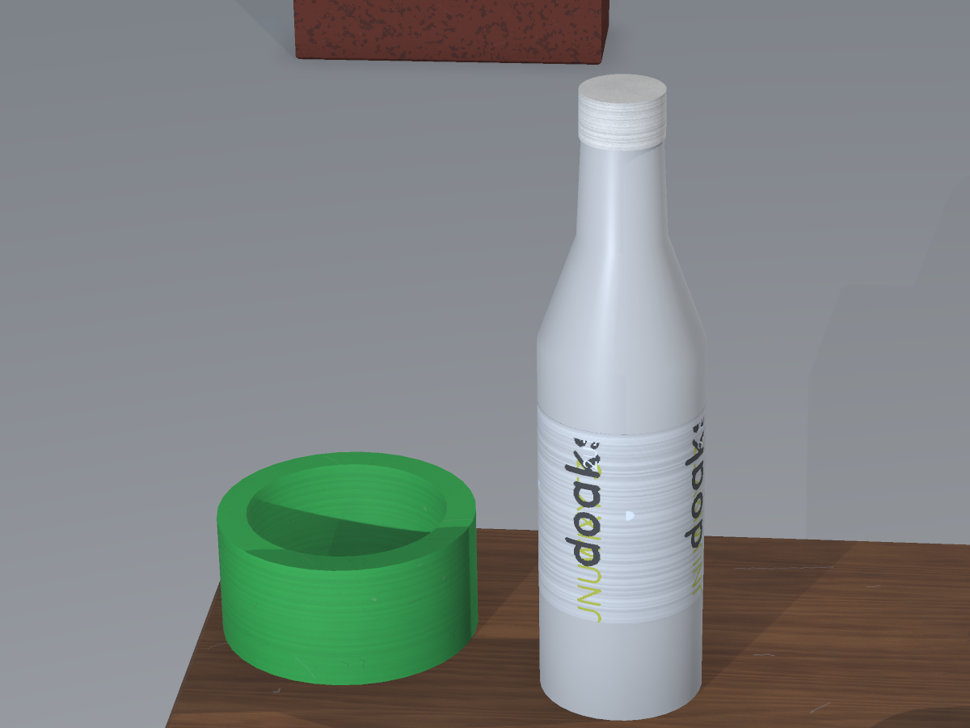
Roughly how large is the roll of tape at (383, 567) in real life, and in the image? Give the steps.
True size ≈ 9.6 cm
Edge pixels: (220, 571), (476, 565)
Size in the image = √((476 − 220)² + (571 − 565)²) = 256 px
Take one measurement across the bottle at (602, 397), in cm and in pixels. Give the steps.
True size ≈ 5.9 cm
Edge pixels: (537, 397), (706, 397)
Size in the image = 706 − 537 = 169 px
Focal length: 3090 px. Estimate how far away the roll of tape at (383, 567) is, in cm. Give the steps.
Depth = focal length × true size ÷ size in the image = 3090 × 9.6 ÷ 256 = 115.9 cm
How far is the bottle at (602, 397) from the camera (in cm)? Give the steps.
Depth = focal length × true size ÷ size in the image = 3090 × 5.9 ÷ 169 = 107.9 cm
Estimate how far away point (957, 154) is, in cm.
357.5
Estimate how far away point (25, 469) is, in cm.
286.8
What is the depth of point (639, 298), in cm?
106.1
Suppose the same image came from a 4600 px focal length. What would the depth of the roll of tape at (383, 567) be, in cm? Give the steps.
Depth = focal length × true size ÷ size in the image = 4600 × 9.6 ÷ 256 = 172.5 cm
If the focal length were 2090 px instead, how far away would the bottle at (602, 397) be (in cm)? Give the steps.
Depth = focal length × true size ÷ size in the image = 2090 × 5.9 ÷ 169 = 73.0 cm
